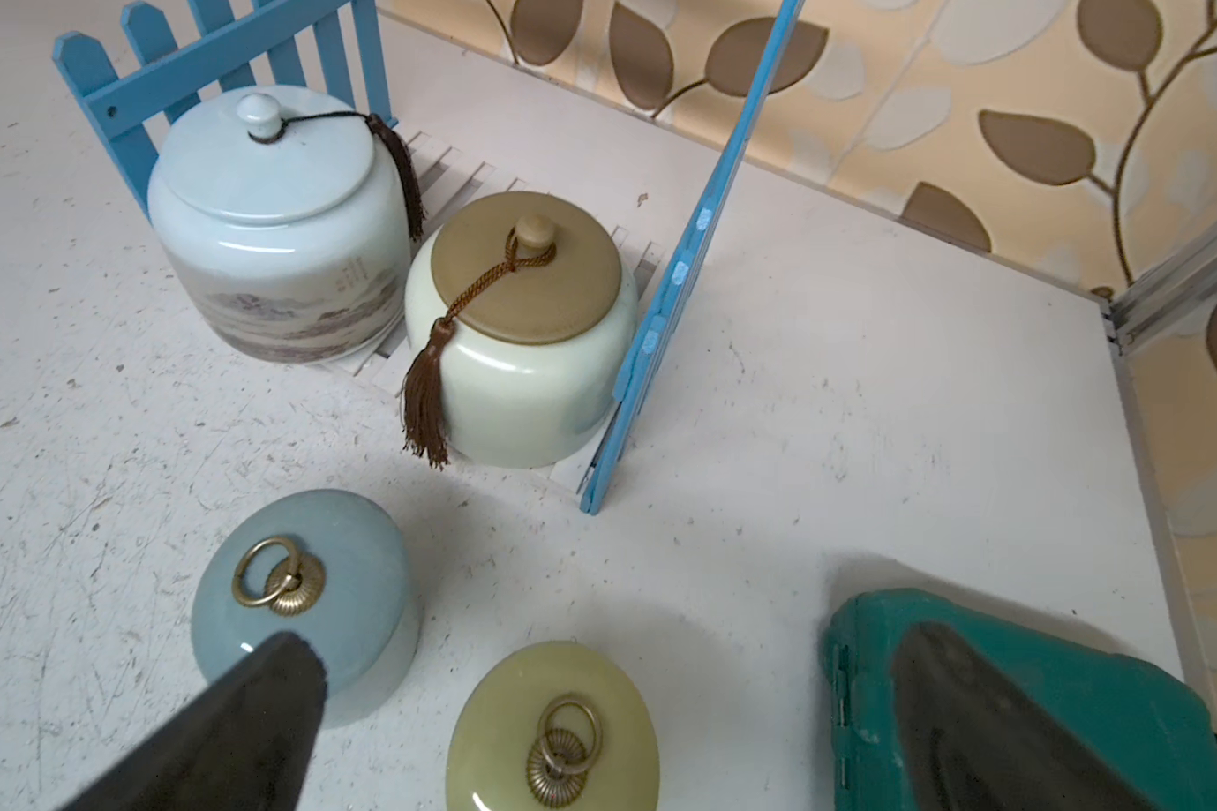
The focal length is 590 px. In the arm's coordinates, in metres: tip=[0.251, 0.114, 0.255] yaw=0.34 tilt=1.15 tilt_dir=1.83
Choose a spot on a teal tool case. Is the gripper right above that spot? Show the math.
Teal tool case: at (1128, 709)
Going straight down, the gripper lands at: (531, 766)
Error right in the picture ≈ 0.301 m
Error up in the picture ≈ 0.030 m
Picture right, in the arm's axes = (cos(yaw), sin(yaw)) = (cos(0.34), sin(0.34)) = (0.943, 0.333)
Picture up, in the arm's axes = (-sin(yaw), cos(yaw)) = (-0.333, 0.943)
Move = error right * picture right + error up * picture up = 0.301 * (0.943, 0.333) + 0.030 * (-0.333, 0.943) = (0.274, 0.129) m
Goal = tip + move = (0.251, 0.114) + (0.274, 0.129) = (0.525, 0.243) m
Length of the move = sqrt(0.274^2 + 0.129^2) = 0.303 m
Lined up (within 0.02 m)? 0.303 >= 0.02, so no
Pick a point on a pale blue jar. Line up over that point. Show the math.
Pale blue jar: at (357, 625)
Going straight down, the gripper lands at: (531, 766)
Error right in the picture ≈ -0.071 m
Error up in the picture ≈ 0.041 m
Picture right, in the arm's axes = (cos(yaw), sin(yaw)) = (cos(0.34), sin(0.34)) = (0.943, 0.333)
Picture up, in the arm's axes = (-sin(yaw), cos(yaw)) = (-0.333, 0.943)
Move = error right * picture right + error up * picture up = -0.071 * (0.943, 0.333) + 0.041 * (-0.333, 0.943) = (-0.081, 0.015) m
Goal = tip + move = (0.251, 0.114) + (-0.081, 0.015) = (0.170, 0.129) m
Length of the move = sqrt((-0.081)^2 + 0.015^2) = 0.082 m
Lined up already (within 0.02 m)? 0.082 >= 0.02, so no
